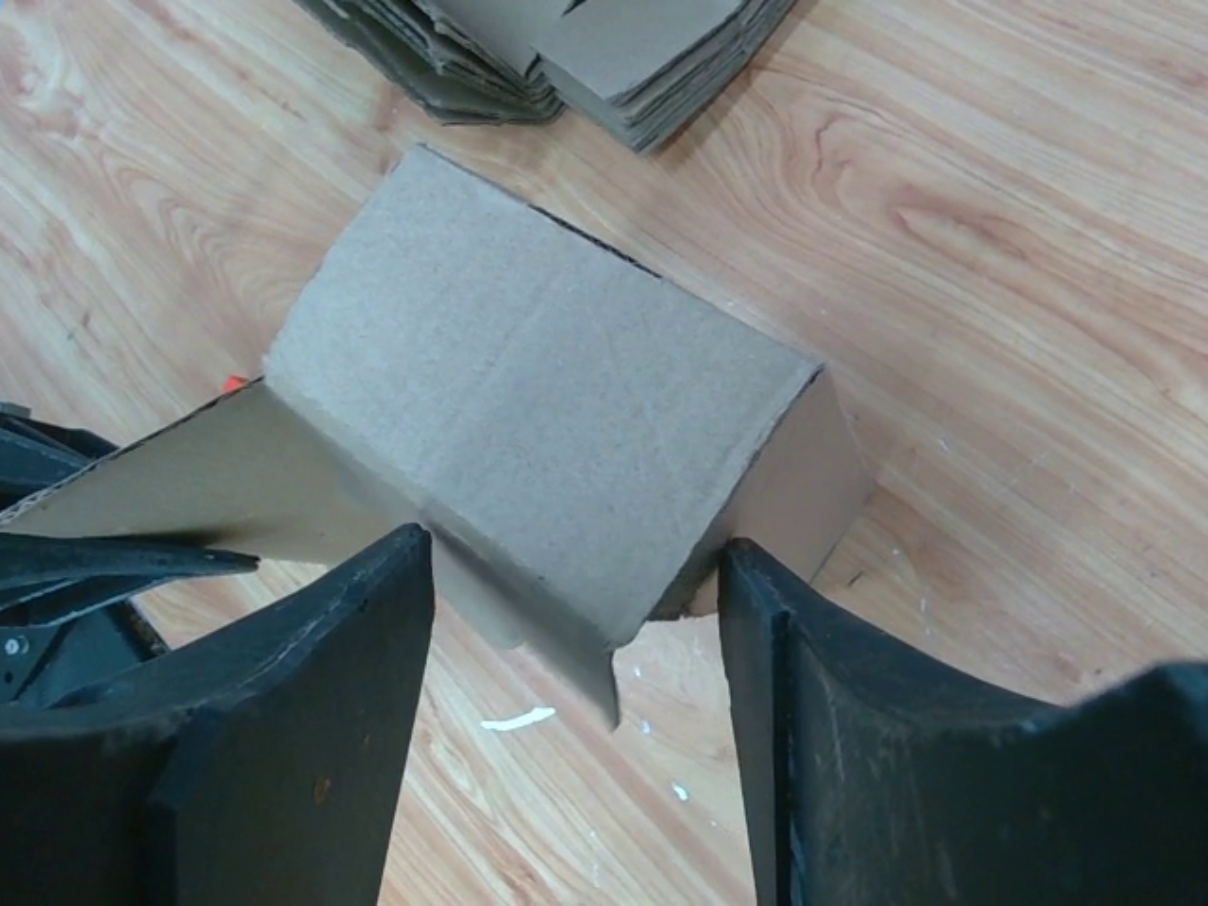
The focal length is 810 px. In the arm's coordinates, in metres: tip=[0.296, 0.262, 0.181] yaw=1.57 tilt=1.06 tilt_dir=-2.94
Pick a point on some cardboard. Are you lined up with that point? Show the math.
Cardboard: at (510, 395)
Where the gripper would land if lowered straight down: (573, 546)
Error right in the image ≈ -0.004 m
Error up in the image ≈ 0.026 m
Image right, in the arm's axes = (cos(yaw), sin(yaw)) = (cos(1.57), sin(1.57)) = (0.001, 1.000)
Image up, in the arm's axes = (-sin(yaw), cos(yaw)) = (-1.000, 0.001)
Move = error right × image right + error up × image up = -0.004 × (0.001, 1.000) + 0.026 × (-1.000, 0.001) = (-0.026, -0.004) m
Target = tip + move = (0.296, 0.262) + (-0.026, -0.004) = (0.270, 0.258) m
Length of the move = √((-0.026)² + (-0.004)²) = 0.026 m
Lined up (within 0.02 m)? 0.026 ≥ 0.02, so no
